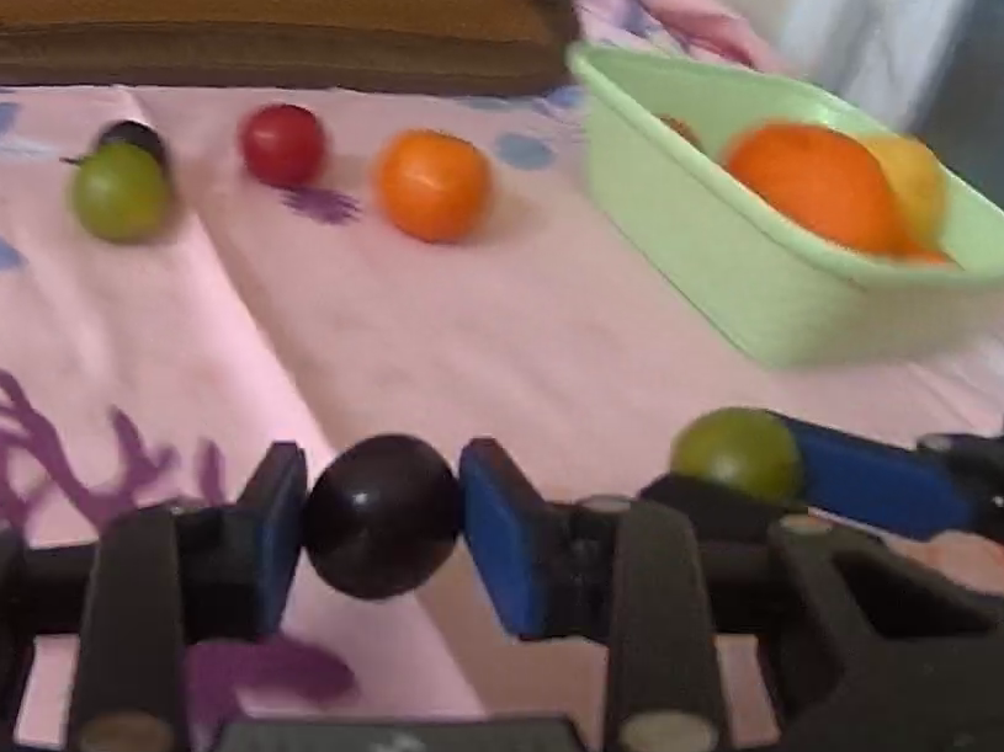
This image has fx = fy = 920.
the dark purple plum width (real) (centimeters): 3
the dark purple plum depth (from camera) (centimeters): 13
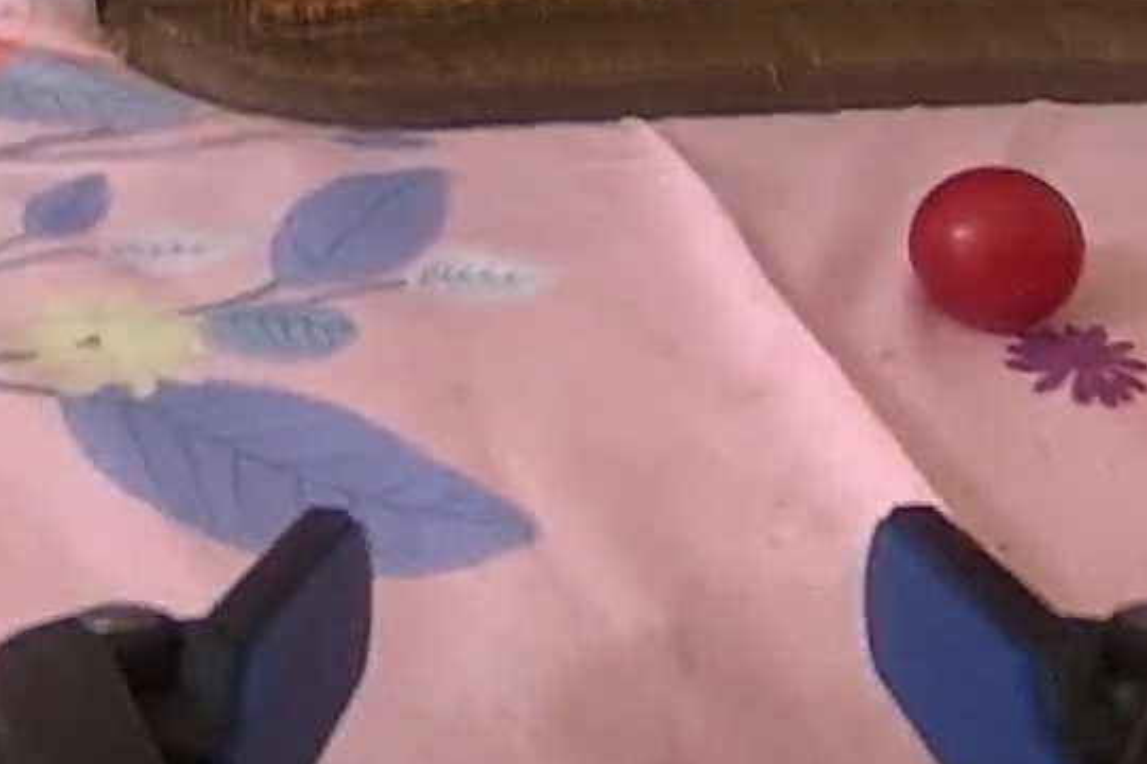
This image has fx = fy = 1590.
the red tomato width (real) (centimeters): 3
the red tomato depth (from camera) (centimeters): 26
